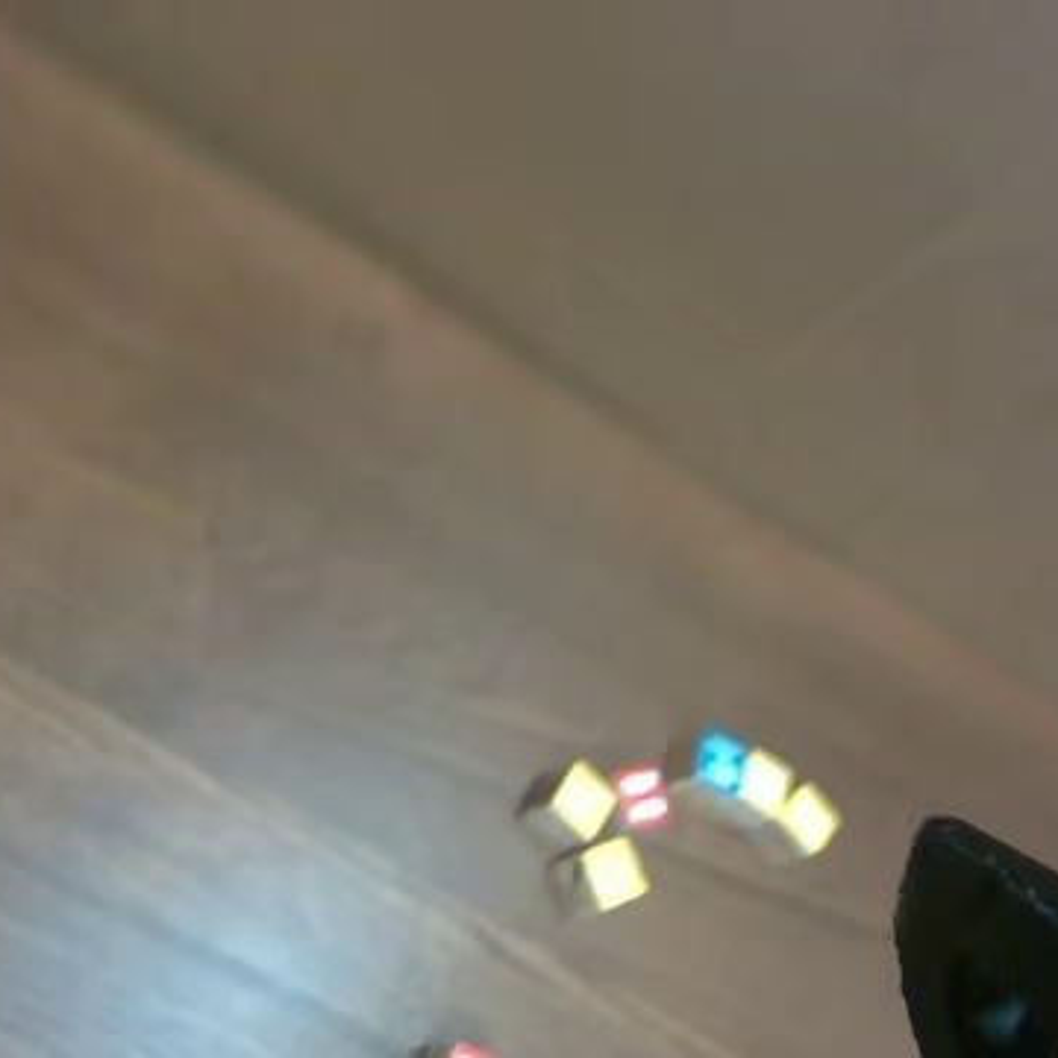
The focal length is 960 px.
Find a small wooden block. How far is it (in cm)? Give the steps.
Location: (598, 877)
Edge pixels: (552, 896), (643, 862)
Apparent size = sqrt((643 - 552)^2 + (896 - 862)^2) = 97 px
True size: about 5.2 cm
Distance = focal length * true size / apparent size = 960 * 5.2 / 97 = 51.5 cm
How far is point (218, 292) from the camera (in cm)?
61.2
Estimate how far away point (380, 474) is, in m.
0.59
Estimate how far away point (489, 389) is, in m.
0.67
